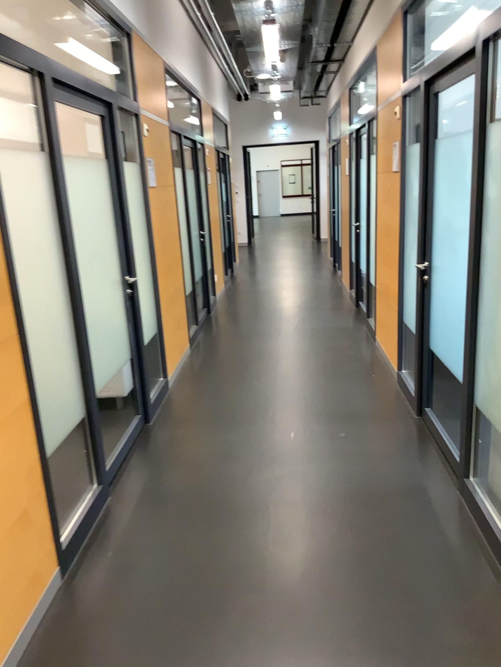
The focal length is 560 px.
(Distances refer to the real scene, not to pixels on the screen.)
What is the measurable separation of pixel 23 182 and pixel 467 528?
2351mm

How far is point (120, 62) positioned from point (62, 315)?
2.16 m

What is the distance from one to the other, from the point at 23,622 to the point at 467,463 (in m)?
1.95

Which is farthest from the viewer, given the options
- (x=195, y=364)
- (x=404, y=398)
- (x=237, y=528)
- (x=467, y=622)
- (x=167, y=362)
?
(x=195, y=364)

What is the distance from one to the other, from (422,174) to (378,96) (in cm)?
139

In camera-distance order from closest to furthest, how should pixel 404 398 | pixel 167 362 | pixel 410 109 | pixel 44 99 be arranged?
1. pixel 44 99
2. pixel 410 109
3. pixel 404 398
4. pixel 167 362

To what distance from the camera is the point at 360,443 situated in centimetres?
334

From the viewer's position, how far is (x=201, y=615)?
2.09 metres

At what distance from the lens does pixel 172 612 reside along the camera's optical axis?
2.12 m

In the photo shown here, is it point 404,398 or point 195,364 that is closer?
point 404,398

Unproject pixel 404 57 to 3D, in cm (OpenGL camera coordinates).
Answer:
(112, 194, -402)

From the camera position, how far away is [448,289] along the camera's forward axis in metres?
2.96

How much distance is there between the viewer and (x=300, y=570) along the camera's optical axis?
2297mm

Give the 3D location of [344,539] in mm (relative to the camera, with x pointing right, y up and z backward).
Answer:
(422, -949, -2475)

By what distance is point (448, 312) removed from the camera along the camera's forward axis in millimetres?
2914

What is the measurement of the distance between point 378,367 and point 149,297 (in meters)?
1.93

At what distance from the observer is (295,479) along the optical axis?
9.79 feet

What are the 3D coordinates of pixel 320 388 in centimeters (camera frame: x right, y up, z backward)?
(54, -47, -422)

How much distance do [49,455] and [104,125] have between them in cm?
205

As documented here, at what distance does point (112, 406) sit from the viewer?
349 cm

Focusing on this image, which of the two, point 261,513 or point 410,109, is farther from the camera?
point 410,109

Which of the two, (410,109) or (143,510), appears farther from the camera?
(410,109)

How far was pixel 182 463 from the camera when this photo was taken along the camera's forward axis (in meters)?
3.22
